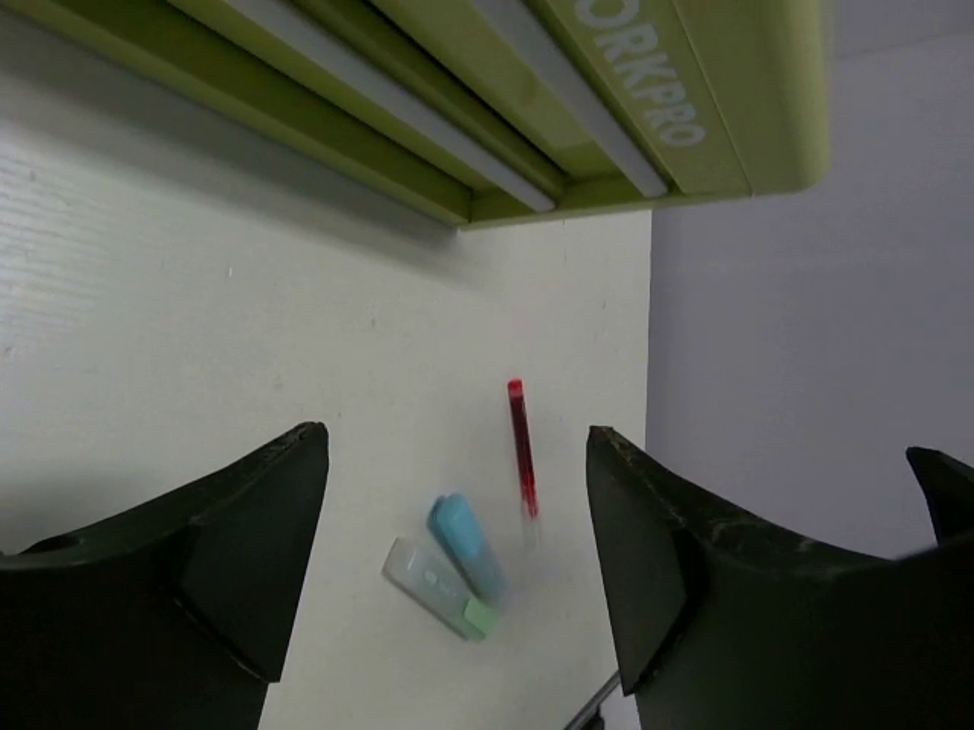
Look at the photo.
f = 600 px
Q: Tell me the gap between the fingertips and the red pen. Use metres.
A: about 0.302 m
